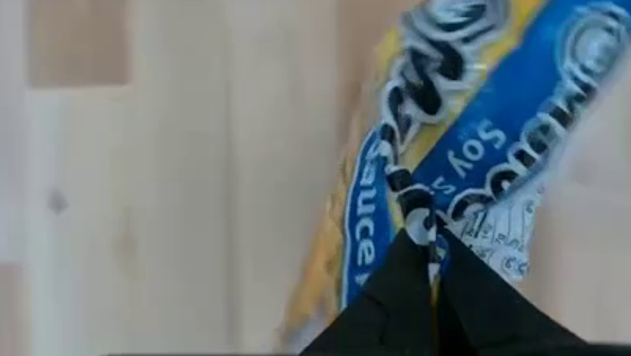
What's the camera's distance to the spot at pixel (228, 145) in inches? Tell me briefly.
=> Roughly 8.5 inches.
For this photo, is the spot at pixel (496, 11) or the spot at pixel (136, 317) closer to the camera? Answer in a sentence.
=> I'd say the spot at pixel (496, 11).
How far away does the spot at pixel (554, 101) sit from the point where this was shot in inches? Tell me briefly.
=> Maybe 3.8 inches.
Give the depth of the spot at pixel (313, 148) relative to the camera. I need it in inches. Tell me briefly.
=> 8.3 inches or so.
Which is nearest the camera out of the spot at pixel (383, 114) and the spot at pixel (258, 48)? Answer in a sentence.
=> That's the spot at pixel (383, 114).
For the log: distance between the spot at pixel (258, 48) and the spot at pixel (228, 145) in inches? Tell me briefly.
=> Around 1.7 inches.
